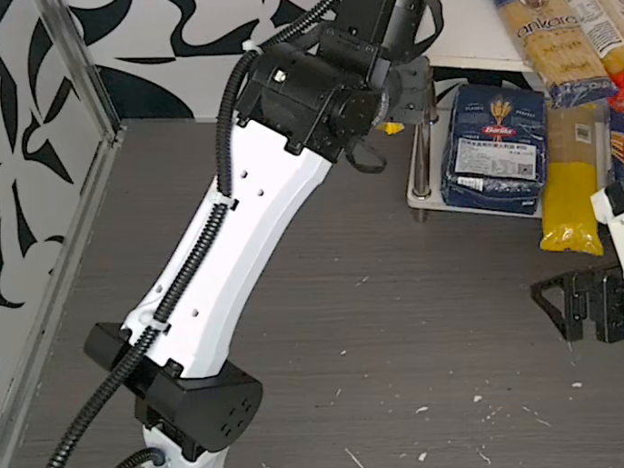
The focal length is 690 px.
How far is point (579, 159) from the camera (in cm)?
107.3
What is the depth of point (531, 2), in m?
0.84
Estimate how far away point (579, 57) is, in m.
0.78
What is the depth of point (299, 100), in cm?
47.8
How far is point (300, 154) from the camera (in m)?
0.47
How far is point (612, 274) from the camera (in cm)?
62.1
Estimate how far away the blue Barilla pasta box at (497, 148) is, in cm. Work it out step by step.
True span ~ 15.3 cm
Edge pixels: (445, 144), (549, 153)
Span in pixels = sqrt((549 - 445)**2 + (153 - 144)**2) = 104 px
Depth = focal length * true span / span in pixels = 690 * 15.3 / 104 = 101.5 cm
